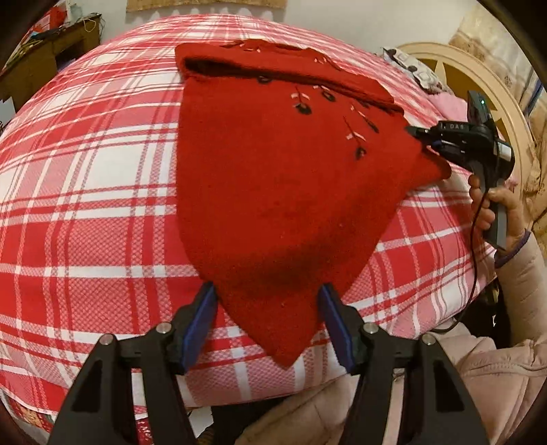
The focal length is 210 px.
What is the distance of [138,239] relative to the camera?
103 millimetres

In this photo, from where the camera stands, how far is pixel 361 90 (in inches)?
9.84

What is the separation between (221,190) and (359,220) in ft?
0.319

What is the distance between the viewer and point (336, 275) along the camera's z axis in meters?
0.124

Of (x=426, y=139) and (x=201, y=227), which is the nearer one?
(x=201, y=227)

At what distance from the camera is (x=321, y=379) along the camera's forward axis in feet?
0.339

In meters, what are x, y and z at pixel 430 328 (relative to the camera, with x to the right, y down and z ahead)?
(0.144, 0.083, 0.127)

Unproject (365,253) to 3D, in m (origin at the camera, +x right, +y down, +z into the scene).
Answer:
(0.069, 0.014, 0.135)

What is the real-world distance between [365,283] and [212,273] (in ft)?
0.321

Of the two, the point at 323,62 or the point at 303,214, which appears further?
the point at 323,62

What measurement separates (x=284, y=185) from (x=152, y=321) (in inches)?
4.50

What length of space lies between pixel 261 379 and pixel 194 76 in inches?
11.02

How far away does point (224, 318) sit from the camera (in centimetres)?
10.3

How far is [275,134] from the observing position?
6.07 inches

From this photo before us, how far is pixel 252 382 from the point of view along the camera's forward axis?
0.093m

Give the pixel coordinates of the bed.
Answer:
(84, 191)

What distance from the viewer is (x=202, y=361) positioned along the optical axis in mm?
89

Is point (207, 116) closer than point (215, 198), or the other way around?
point (215, 198)
